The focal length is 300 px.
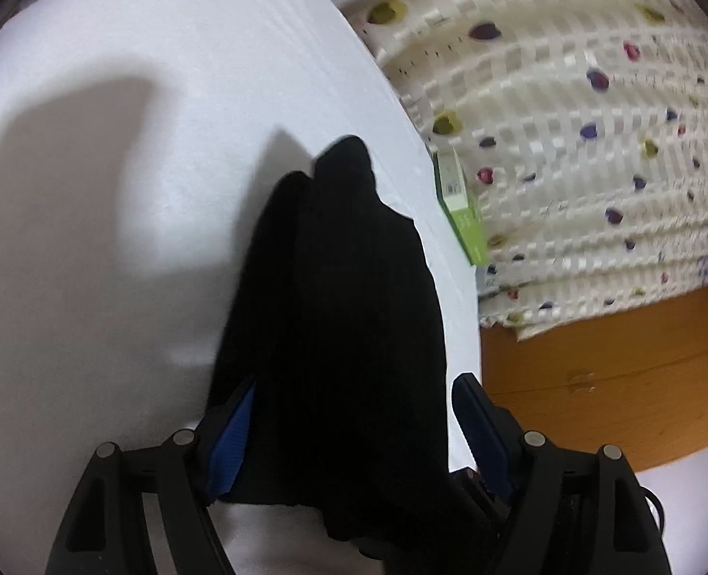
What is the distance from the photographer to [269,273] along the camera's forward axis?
0.124 meters

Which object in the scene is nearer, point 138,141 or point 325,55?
point 138,141

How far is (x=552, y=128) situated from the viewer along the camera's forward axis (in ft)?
1.642

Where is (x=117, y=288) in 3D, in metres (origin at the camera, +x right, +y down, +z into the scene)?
(-0.075, -0.001, 0.072)

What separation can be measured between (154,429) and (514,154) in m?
0.788

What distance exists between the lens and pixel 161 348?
0.272 feet

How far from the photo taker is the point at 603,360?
0.824 meters

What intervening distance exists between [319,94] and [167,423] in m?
0.235

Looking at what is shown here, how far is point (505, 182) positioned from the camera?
0.682m

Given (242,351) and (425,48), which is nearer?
(242,351)

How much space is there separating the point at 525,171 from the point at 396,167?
1.731 feet

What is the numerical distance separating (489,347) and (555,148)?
838mm

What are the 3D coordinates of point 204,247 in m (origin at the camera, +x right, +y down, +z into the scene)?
(-0.058, -0.016, 0.105)

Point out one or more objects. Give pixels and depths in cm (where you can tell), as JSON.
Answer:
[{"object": "white bed", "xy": [120, 254], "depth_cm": 7.5}, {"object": "curtain", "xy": [581, 157], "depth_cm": 53.2}, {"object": "black pants", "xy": [344, 303]}, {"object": "green box", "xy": [460, 205], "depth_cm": 48.0}]

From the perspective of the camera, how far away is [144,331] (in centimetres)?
7.9

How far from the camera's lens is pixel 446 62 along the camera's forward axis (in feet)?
1.358

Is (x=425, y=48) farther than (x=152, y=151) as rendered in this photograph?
Yes

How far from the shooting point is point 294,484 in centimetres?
10.9
